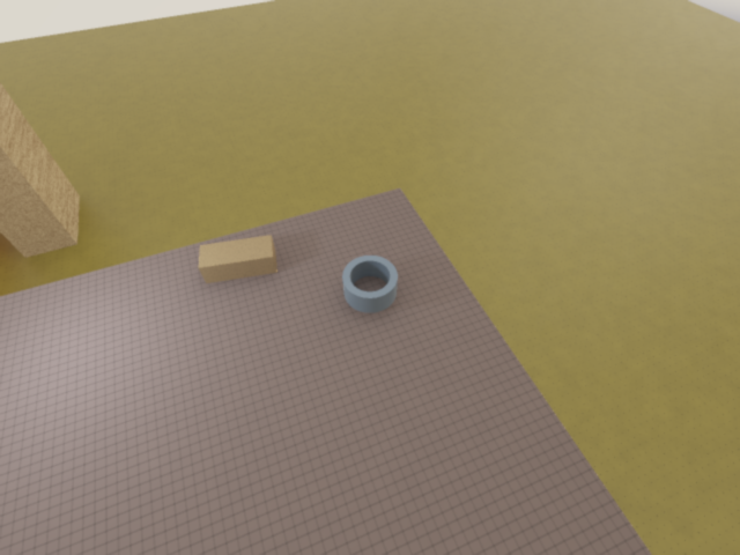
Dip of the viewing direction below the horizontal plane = 51 deg
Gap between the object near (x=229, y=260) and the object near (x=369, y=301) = 5.7 inches
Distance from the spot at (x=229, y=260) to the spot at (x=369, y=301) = 11.3 inches
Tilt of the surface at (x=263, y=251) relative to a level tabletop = 1 deg
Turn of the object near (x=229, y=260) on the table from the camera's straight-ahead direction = 80 deg
